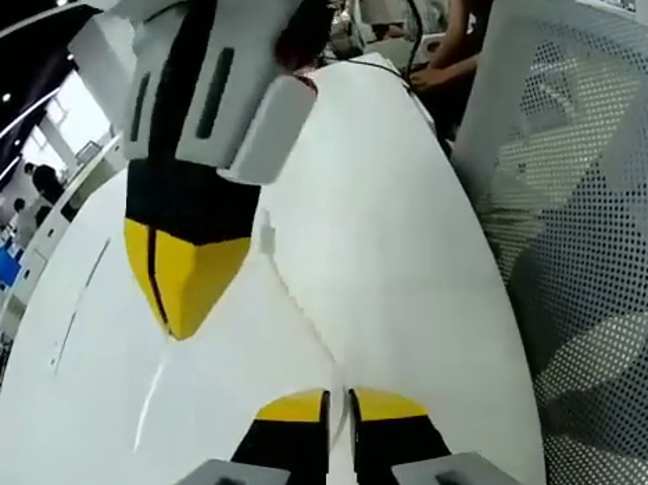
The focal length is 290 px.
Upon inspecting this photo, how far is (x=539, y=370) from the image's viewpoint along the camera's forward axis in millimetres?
126

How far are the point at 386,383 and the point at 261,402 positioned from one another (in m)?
0.08

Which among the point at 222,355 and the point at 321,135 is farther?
the point at 321,135

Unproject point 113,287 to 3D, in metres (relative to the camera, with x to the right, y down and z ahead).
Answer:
(-0.314, 0.063, 0.351)

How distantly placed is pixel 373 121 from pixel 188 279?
33.9cm

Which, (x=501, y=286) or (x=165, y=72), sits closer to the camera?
(x=165, y=72)

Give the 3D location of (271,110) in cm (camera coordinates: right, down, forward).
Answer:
(-1.3, -3.3, 6.8)

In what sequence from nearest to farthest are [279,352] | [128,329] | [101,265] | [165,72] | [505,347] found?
[165,72], [505,347], [279,352], [128,329], [101,265]

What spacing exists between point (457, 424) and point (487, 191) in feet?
0.60

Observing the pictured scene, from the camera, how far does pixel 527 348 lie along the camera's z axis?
0.461 ft

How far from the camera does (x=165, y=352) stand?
0.759 ft

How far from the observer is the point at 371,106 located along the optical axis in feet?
1.30

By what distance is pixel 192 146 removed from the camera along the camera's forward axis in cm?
7.5

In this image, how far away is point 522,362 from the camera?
5.02 inches

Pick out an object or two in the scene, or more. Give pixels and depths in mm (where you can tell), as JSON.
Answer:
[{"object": "white mesh office chair", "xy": [618, 266]}, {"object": "white table", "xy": [371, 218], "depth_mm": 245}, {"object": "resealable bag", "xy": [246, 362], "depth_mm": 196}]

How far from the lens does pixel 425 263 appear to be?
0.20 m

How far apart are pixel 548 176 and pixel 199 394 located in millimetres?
293

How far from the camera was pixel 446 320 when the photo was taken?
16.4 centimetres
